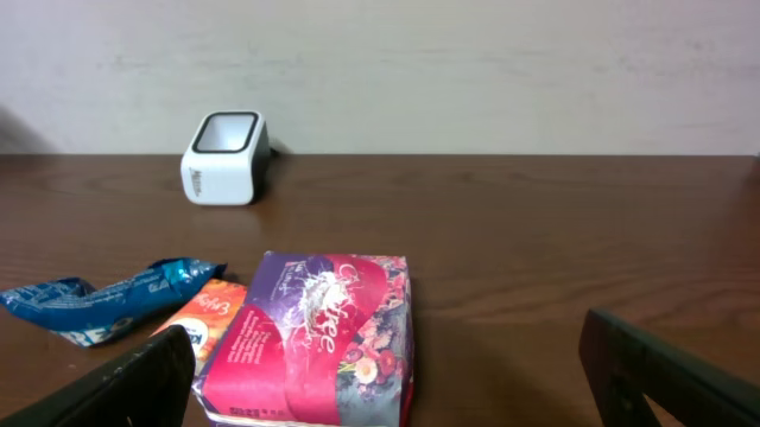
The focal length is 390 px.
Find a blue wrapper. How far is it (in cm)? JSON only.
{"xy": [88, 314], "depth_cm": 27.4}
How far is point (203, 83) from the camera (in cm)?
55.7
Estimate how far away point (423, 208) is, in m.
0.468
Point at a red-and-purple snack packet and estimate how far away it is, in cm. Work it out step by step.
Pixel: (310, 363)
Edges: (222, 339), (412, 339)
Apparent size = 412 - 222 = 190 px
True size ≈ 11.7 cm
Distance from the camera = focal length * true size / apparent size = 390 * 11.7 / 190 = 24.0 cm
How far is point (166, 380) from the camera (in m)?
0.084
